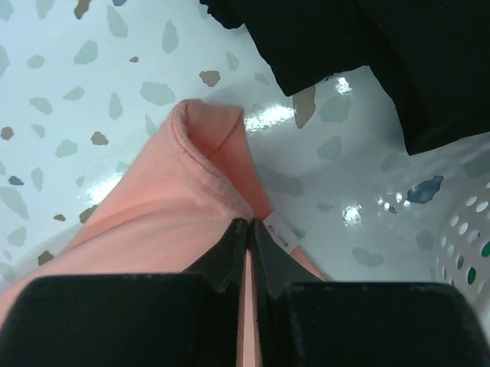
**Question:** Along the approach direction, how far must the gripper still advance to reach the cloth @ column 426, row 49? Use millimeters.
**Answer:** 7 mm in the pointing direction.

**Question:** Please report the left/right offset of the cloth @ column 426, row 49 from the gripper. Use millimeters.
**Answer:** About 54 mm right.

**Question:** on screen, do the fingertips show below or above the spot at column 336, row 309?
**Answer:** The fingertips appear above the spot at column 336, row 309 in the image.

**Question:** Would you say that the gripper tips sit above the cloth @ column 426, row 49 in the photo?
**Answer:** No.

